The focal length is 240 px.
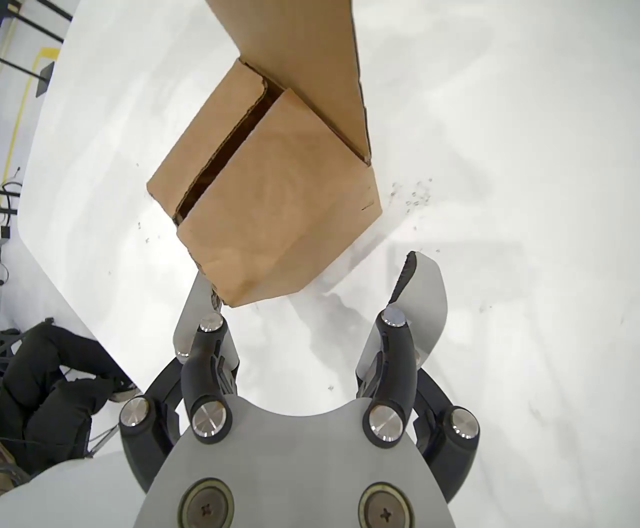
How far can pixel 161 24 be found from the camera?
25.0 cm

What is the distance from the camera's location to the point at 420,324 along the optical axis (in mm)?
83

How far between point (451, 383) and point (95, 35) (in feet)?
1.885

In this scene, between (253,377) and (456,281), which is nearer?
(456,281)

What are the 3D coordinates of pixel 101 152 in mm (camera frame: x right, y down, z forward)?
(-250, -133, 294)

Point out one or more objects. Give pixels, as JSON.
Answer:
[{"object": "carton", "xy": [271, 211]}]

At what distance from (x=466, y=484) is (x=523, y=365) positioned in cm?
8.6

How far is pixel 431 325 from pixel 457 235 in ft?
0.276

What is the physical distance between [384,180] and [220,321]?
5.25 inches

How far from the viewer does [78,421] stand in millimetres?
821

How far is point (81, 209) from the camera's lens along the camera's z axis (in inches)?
12.26

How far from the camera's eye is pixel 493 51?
5.06 inches

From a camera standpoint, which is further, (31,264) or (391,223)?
(31,264)

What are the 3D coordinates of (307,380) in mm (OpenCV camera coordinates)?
(4, 95, 184)

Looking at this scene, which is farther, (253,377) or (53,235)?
(53,235)

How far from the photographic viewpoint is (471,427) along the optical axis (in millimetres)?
66

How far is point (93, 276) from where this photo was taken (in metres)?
0.302

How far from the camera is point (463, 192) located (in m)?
0.139
